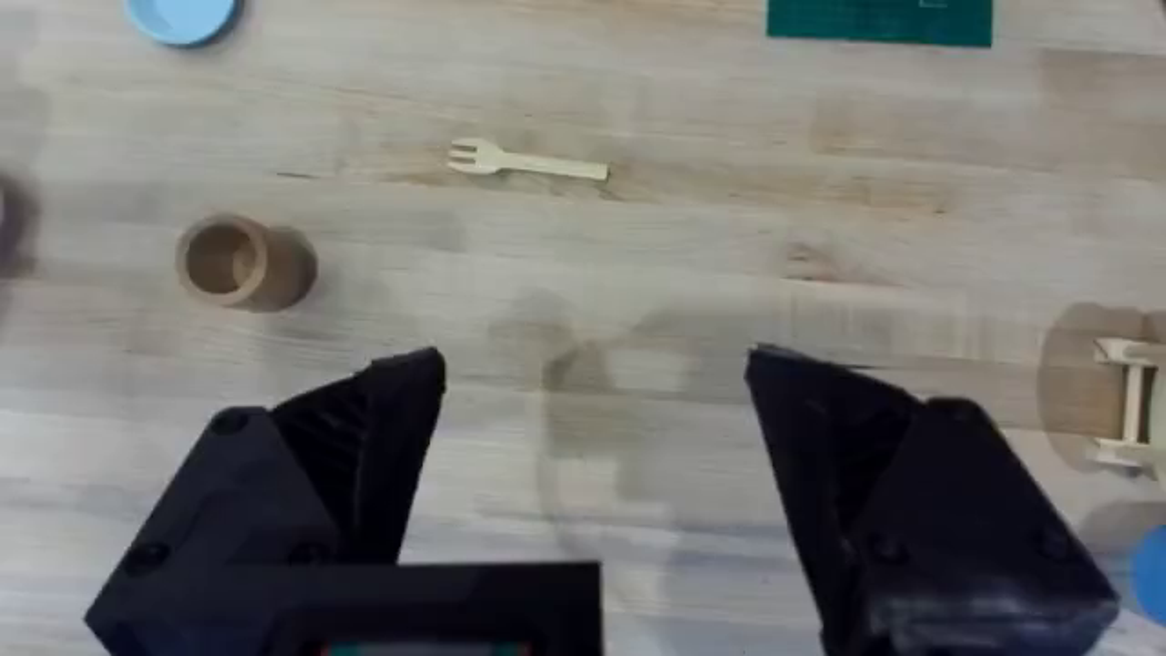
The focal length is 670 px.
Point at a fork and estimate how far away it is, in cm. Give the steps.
Location: (480, 157)
Opposite edges: (449, 155), (578, 161)
Apparent size = √((578 − 449)² + (161 − 155)²) = 129 px
Physical size ≈ 9.2 cm
Distance = focal length × physical size ÷ apparent size = 670 × 9.2 ÷ 129 = 47.8 cm
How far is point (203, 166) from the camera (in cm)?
47.4
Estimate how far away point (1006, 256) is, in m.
0.477
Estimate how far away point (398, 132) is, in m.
0.477
